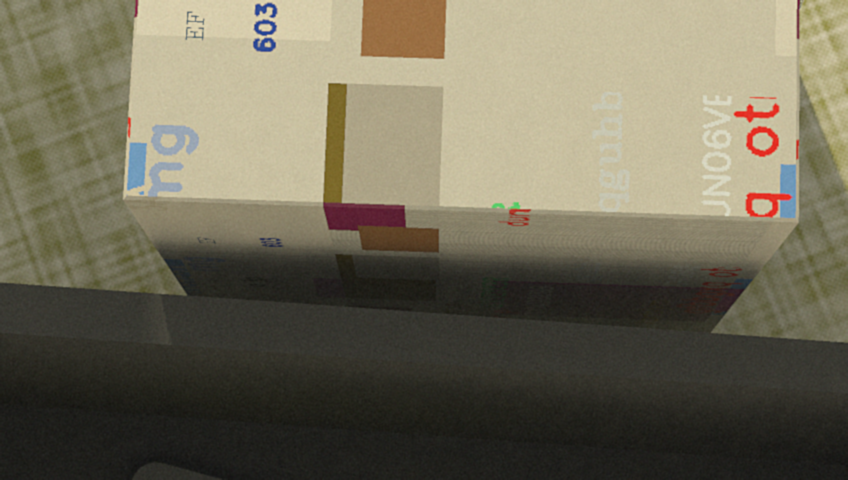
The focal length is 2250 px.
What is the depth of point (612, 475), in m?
0.701
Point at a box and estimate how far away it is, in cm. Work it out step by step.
Pixel: (468, 153)
Endpoints: (125, 166), (798, 166)
Apparent size = 798 - 125 = 673 px
Physical size ≈ 15.0 cm
Depth = focal length · physical size / apparent size = 2250 · 15.0 / 673 = 50.1 cm
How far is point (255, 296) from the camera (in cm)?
62.9
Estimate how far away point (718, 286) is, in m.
0.586
